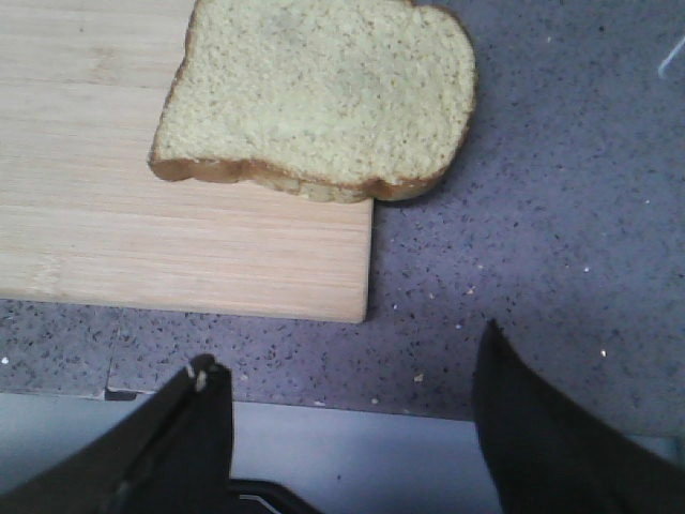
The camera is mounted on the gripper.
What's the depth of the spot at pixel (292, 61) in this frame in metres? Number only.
0.254
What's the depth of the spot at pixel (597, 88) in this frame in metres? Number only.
0.285
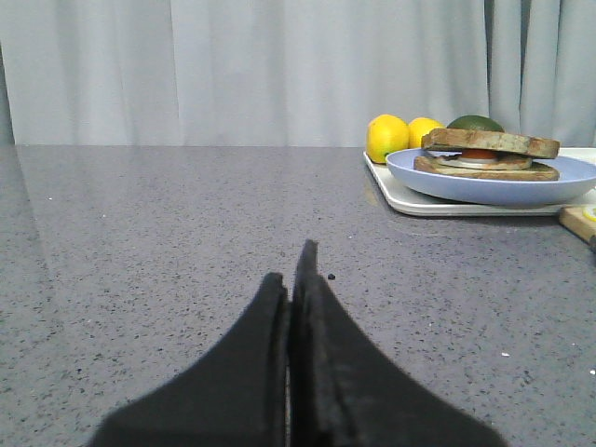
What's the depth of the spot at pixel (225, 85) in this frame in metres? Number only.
0.748
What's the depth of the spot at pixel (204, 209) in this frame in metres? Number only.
0.493
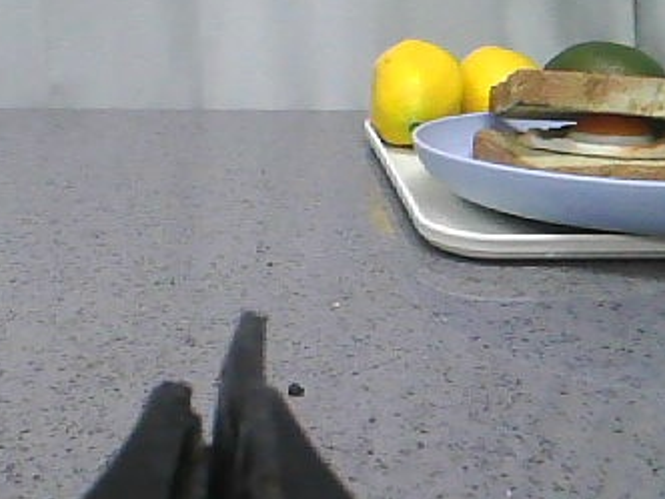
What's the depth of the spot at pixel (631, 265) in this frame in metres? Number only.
0.478
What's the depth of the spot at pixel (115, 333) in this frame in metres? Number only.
0.386
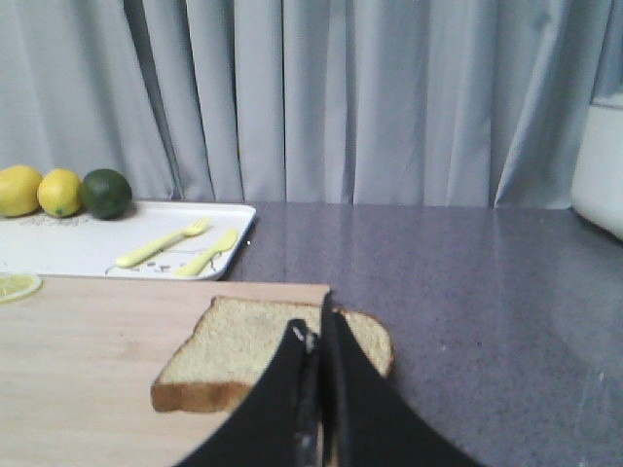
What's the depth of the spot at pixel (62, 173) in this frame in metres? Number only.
0.693
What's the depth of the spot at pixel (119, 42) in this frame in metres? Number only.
0.719
